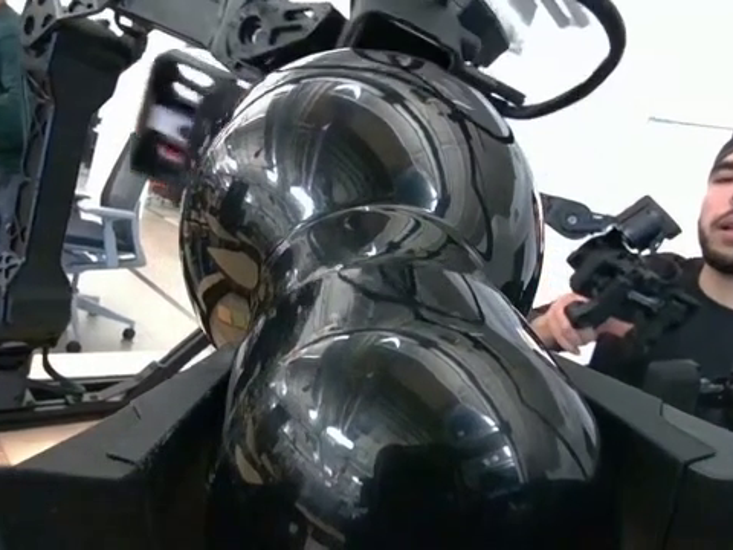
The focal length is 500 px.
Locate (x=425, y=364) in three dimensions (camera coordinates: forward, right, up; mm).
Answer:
(68, 8, -12)

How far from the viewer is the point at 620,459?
0.234 feet

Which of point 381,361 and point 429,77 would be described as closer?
point 381,361

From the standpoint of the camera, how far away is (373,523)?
62 millimetres

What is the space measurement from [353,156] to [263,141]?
21 mm

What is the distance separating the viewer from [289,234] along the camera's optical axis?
10.6cm

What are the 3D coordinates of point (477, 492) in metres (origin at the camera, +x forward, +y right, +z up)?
(0.061, 0.014, -0.027)

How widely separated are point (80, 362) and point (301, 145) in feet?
1.937

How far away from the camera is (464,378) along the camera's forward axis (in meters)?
0.068

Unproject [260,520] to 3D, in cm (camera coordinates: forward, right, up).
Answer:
(6.5, -1.4, -3.3)

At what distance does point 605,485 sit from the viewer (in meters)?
0.069

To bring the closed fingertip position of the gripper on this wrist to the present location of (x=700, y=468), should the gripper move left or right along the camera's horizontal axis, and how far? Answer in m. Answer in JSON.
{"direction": "right", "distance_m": 0.035}

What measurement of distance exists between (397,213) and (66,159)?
43.3 cm

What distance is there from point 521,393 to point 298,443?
0.102 ft

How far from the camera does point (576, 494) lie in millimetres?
65

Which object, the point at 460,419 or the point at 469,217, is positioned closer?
the point at 460,419

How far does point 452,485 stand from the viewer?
62mm

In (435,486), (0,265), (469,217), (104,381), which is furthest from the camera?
(104,381)

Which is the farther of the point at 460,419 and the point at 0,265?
the point at 0,265

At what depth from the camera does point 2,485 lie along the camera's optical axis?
3.5cm

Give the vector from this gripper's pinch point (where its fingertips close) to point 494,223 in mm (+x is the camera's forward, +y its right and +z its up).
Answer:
(3, 24, 32)

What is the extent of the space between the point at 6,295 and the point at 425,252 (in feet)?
1.519

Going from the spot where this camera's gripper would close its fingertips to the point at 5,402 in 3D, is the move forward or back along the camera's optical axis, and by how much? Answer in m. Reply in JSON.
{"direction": "forward", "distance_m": 0.342}

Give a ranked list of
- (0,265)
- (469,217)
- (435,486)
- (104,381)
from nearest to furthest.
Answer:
(435,486), (469,217), (0,265), (104,381)

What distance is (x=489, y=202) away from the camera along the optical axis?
113 mm

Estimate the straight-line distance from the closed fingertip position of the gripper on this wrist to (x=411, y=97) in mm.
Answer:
60

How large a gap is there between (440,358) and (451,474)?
1.5 centimetres
